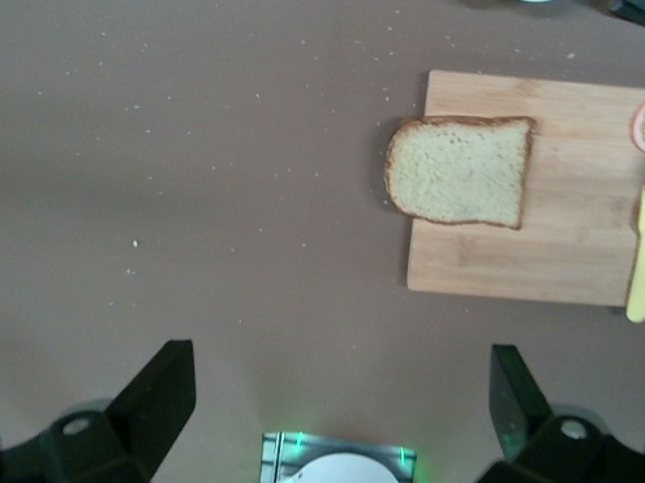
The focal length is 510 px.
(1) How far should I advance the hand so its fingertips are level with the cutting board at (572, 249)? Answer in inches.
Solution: Roughly 14.4 in
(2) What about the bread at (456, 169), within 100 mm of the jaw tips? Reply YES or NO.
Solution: NO
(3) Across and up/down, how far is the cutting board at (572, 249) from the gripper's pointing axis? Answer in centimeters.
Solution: Right by 22.0 cm and down by 6.5 cm
